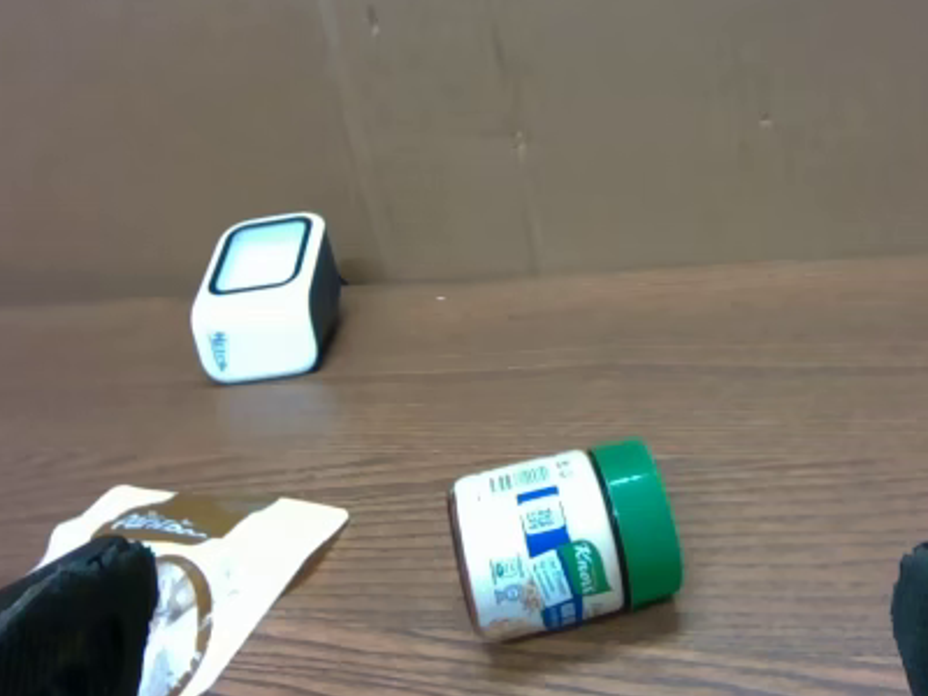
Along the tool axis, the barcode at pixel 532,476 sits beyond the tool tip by 6.8 inches.
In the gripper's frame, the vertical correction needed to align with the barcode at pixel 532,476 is 4.6 inches down.
